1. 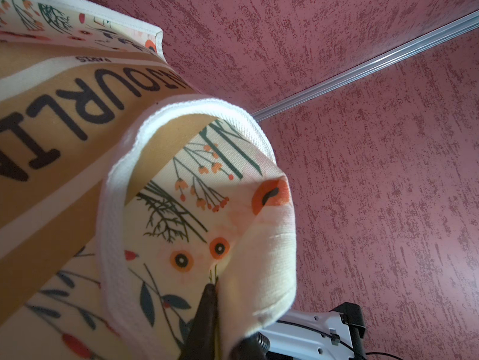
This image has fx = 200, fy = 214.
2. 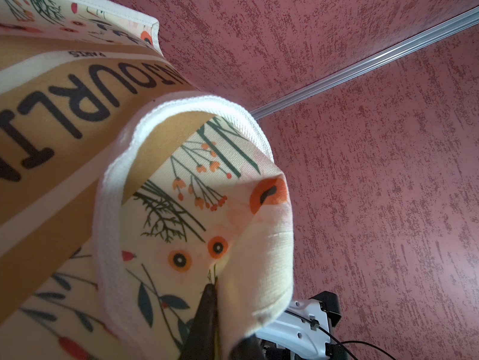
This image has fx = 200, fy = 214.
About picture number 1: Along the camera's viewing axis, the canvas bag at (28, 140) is 8.4 centimeters out.
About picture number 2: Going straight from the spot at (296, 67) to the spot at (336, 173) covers 39.8 centimeters.
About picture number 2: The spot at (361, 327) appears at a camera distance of 79.1 centimeters.
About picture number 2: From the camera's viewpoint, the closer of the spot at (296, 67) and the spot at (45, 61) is the spot at (45, 61).
